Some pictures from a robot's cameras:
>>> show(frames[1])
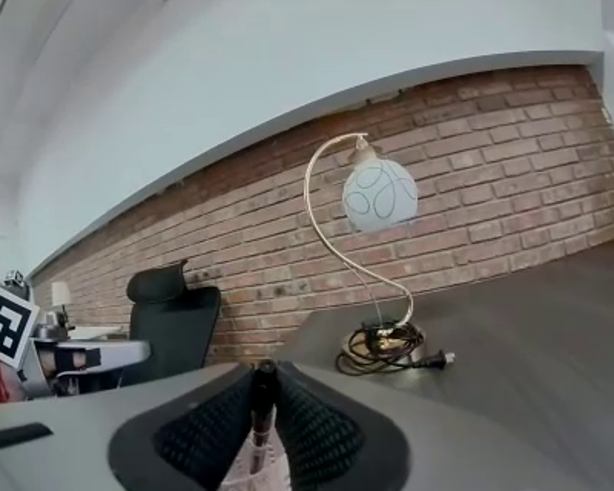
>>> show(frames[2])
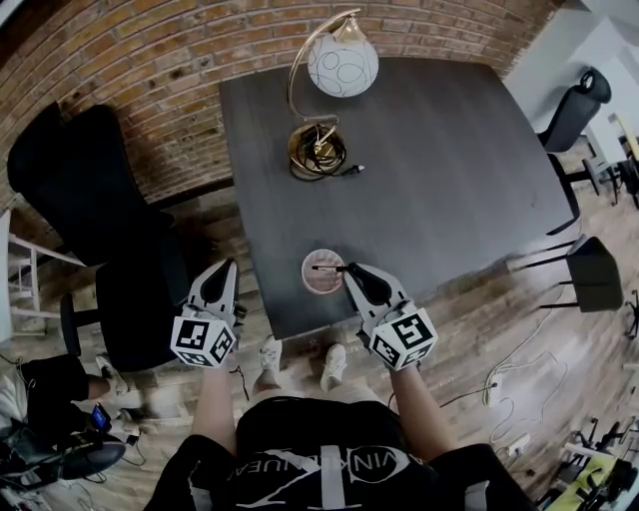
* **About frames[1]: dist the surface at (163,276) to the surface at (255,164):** 0.599 m
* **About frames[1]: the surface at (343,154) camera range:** 0.809 m
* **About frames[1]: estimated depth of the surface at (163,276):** 0.824 m
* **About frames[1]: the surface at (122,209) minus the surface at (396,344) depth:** 0.703 m
